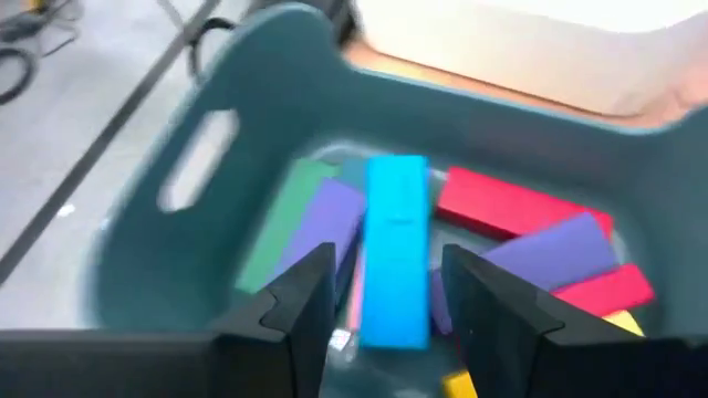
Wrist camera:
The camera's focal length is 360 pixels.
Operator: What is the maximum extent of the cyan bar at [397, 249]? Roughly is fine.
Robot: That's around 7 centimetres.
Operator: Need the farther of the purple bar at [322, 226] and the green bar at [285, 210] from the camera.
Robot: The green bar, by depth.
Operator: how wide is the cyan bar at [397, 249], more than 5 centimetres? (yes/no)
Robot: No
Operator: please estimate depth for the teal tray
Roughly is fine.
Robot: 13 centimetres from the camera.
